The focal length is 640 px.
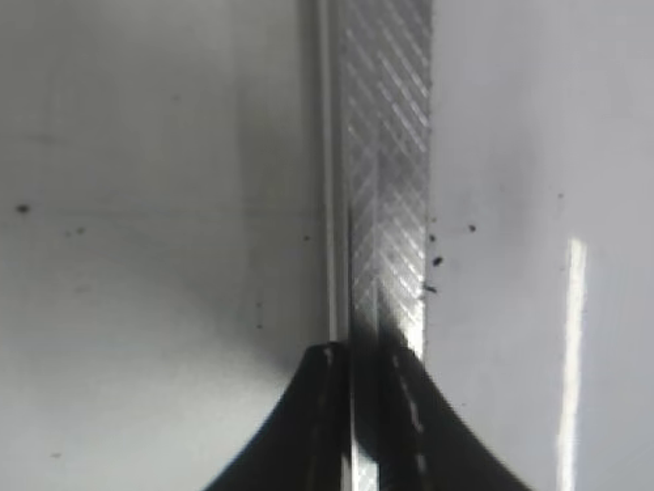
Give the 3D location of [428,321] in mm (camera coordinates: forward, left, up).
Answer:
(116, -18, -14)

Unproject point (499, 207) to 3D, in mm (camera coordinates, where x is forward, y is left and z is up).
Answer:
(115, -31, 7)

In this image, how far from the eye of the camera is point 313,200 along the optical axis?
0.341 feet

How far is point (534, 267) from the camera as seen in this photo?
4.73 inches

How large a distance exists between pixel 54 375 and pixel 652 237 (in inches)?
4.40

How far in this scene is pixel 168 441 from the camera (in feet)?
0.37

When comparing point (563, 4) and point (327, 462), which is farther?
point (563, 4)

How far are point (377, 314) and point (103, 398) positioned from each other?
47mm

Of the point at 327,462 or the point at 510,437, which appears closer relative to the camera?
the point at 327,462

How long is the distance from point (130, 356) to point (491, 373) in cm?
6.6

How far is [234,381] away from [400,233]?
0.04 metres

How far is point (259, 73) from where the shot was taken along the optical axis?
0.314ft

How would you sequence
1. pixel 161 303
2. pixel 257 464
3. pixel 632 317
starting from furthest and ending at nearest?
pixel 632 317 > pixel 161 303 > pixel 257 464

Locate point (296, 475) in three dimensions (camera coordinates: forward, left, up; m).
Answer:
(0.078, 0.004, -0.027)

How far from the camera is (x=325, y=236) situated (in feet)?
0.35

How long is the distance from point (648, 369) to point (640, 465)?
0.02 m

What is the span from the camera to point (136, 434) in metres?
0.11

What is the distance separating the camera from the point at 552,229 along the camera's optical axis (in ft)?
0.39

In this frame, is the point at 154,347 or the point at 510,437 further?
the point at 510,437

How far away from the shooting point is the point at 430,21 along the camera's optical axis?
9.5 cm

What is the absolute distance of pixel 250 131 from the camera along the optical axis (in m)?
0.10

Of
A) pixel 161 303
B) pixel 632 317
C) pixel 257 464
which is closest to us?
pixel 257 464

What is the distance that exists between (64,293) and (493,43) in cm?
7.9
